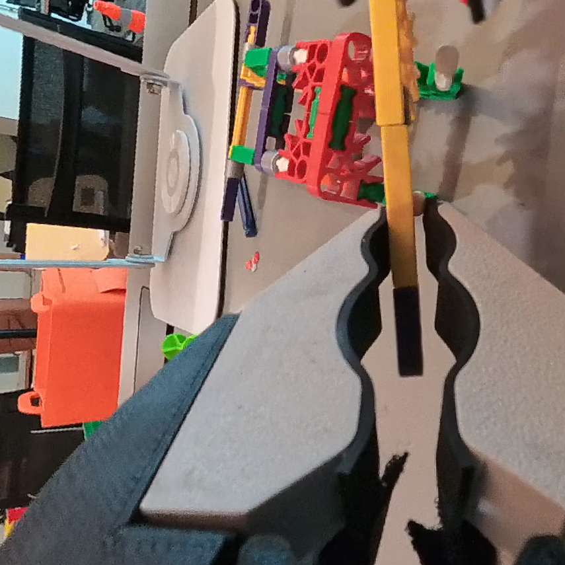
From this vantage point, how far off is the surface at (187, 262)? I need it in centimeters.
40.7 centimeters
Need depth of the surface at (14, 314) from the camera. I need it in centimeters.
398.7 centimeters
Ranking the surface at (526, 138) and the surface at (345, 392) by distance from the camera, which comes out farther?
The surface at (526, 138)
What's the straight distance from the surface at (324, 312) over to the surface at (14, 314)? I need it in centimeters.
422.3 centimeters
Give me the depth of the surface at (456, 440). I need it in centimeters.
6.9 centimeters
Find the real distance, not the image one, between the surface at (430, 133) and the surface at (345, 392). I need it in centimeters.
12.6 centimeters
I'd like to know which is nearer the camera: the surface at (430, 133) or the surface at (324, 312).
The surface at (324, 312)
